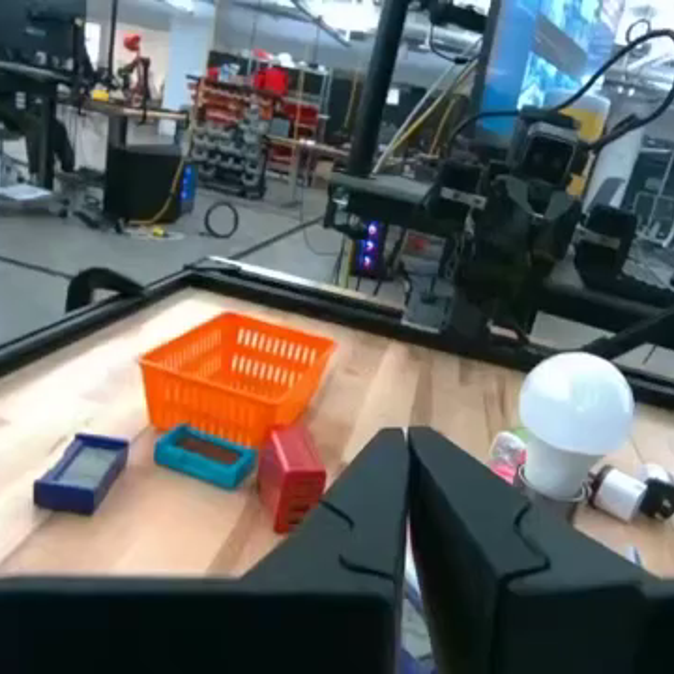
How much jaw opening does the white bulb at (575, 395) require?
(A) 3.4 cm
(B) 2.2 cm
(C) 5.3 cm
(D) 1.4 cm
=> C
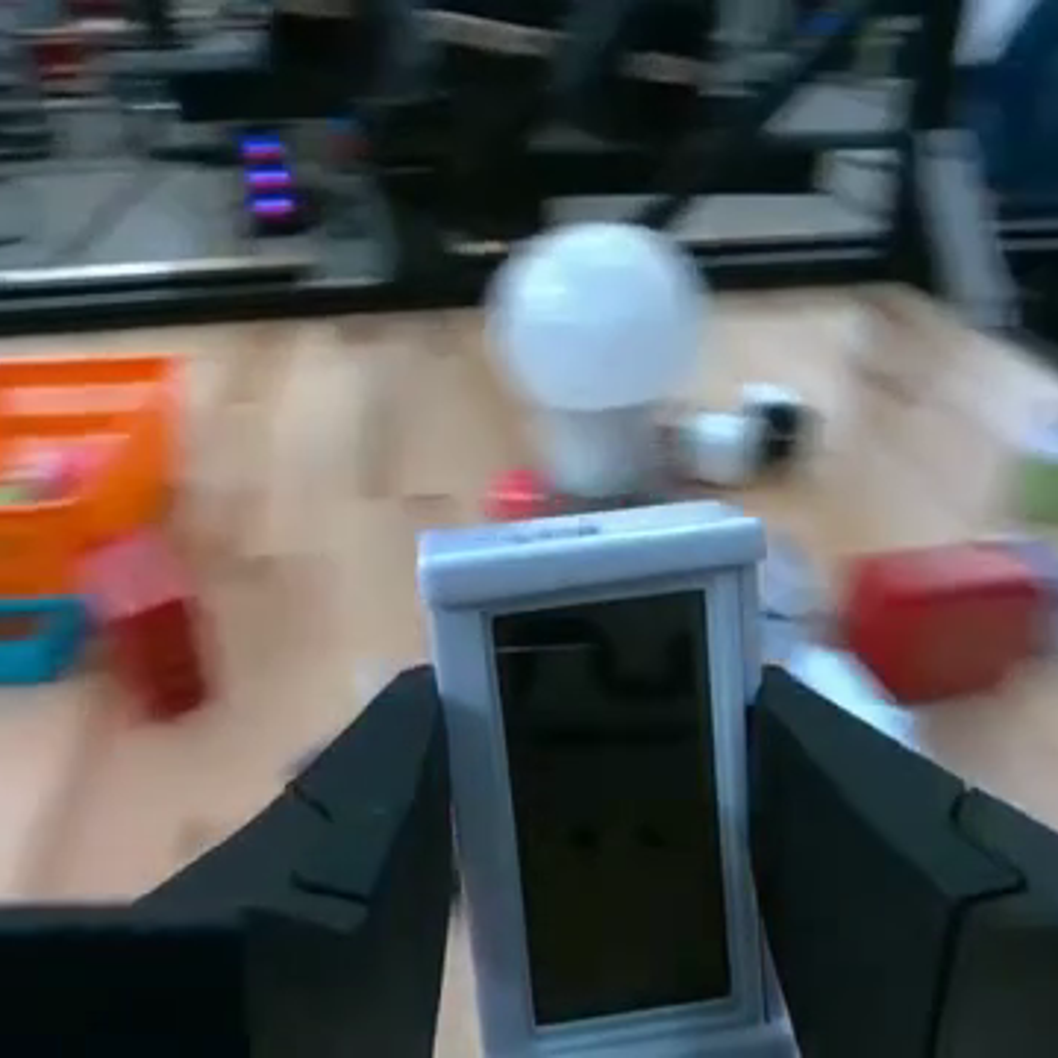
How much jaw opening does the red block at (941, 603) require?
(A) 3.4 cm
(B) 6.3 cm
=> B
